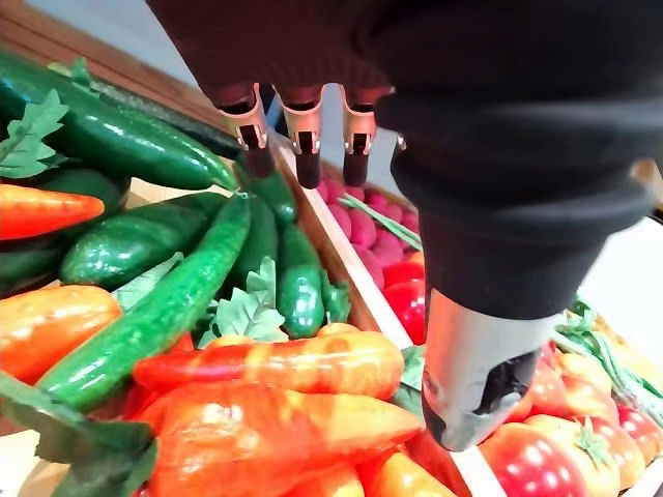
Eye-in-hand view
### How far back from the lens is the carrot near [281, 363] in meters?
Its depth is about 0.129 meters.

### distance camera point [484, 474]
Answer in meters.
0.157 meters or so.

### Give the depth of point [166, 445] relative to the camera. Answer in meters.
Somewhere near 0.083 meters.

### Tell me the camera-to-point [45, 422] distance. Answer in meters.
It's about 0.075 meters away.

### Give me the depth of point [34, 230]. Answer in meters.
Looks like 0.133 meters.

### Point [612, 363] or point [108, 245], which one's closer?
Looks like point [108, 245].

